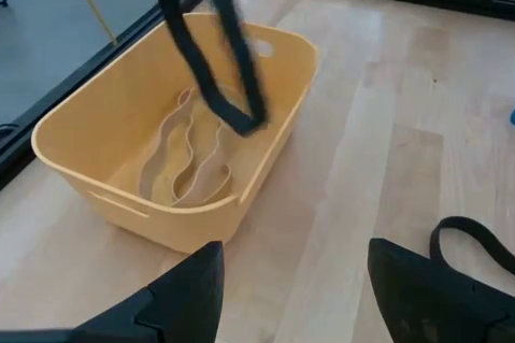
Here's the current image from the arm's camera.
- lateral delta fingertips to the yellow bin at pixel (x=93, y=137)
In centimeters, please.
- Estimate: 14.0 cm to the left.
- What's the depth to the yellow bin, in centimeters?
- Around 26.6 cm.
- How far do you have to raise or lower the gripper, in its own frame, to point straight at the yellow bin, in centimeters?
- Go 0.3 cm up.
